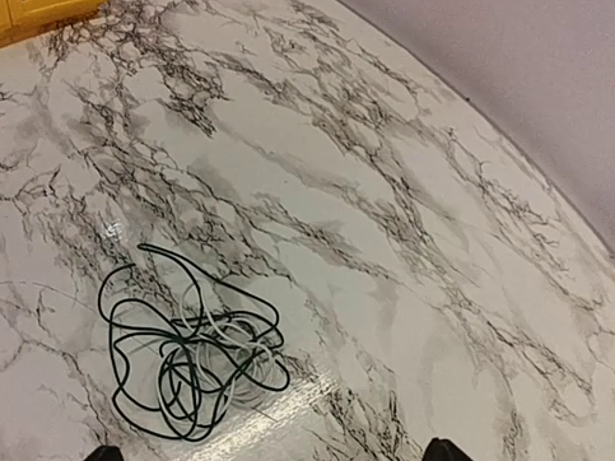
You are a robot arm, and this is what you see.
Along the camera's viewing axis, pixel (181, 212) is thirty-two centimetres out.
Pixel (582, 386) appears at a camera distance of thirty-one centimetres.
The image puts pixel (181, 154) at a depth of thirty-five centimetres.
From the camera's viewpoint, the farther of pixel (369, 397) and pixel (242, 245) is pixel (242, 245).
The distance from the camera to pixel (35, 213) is twenty-nine centimetres.
